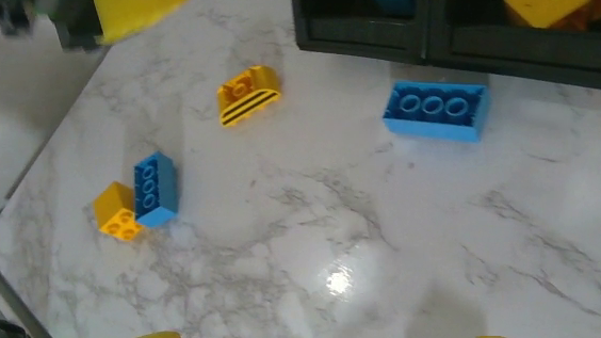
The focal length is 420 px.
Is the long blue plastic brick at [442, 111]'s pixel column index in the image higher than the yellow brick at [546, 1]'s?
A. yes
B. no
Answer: B. no
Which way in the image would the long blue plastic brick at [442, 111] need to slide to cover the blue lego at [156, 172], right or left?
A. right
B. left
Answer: B. left
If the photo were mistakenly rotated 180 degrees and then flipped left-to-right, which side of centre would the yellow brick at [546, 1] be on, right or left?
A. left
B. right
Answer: B. right
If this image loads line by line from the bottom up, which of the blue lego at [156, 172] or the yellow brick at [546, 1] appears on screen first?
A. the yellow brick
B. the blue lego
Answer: B. the blue lego
